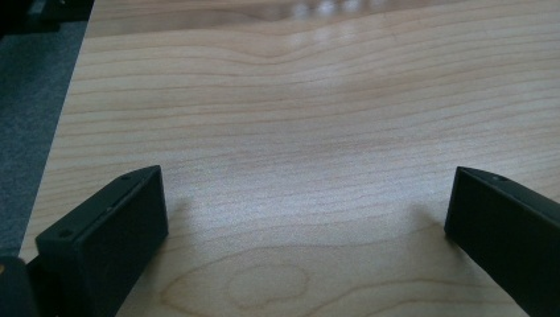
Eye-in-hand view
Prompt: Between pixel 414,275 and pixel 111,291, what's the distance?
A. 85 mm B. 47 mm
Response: A

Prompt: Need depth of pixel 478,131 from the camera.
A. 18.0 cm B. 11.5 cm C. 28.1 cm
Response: B

